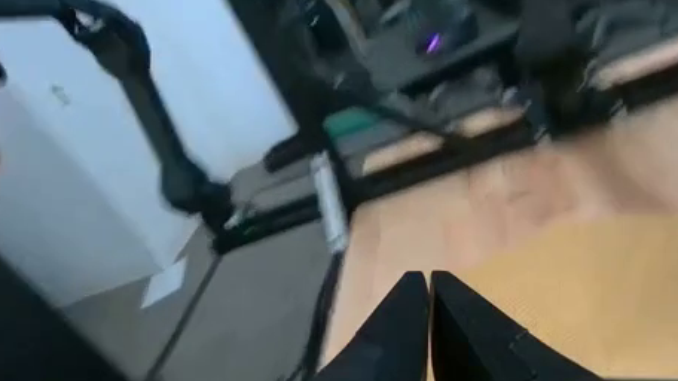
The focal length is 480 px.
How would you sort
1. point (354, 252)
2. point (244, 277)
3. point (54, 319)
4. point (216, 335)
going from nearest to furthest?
point (354, 252) → point (54, 319) → point (216, 335) → point (244, 277)

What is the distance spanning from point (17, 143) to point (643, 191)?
312.2 cm

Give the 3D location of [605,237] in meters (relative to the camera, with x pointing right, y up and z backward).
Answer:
(0.278, -0.049, -0.479)

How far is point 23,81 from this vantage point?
2.674m

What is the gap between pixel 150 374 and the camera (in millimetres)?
2396

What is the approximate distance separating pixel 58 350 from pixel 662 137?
2157 mm

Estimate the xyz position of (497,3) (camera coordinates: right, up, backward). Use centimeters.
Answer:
(34.3, 40.2, -102.8)

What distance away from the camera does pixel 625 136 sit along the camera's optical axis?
23.98 inches

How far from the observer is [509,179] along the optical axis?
0.658 metres

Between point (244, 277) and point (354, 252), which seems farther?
point (244, 277)

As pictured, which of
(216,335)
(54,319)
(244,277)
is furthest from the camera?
(244,277)

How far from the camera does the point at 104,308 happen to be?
3353 millimetres

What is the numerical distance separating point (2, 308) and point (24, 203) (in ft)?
4.403

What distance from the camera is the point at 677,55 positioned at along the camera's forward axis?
69.5 centimetres

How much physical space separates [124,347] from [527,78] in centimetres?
276.1

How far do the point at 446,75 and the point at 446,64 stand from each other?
0.024 meters

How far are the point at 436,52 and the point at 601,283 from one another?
72.7 centimetres

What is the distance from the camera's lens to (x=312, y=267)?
0.707 meters

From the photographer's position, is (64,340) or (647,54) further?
(64,340)

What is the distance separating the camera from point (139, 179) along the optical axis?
3.209 metres

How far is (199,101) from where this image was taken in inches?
144.97

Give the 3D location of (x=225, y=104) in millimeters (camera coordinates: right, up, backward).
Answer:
(-841, 638, -3729)

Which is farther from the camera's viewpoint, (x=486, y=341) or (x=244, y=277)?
(x=244, y=277)
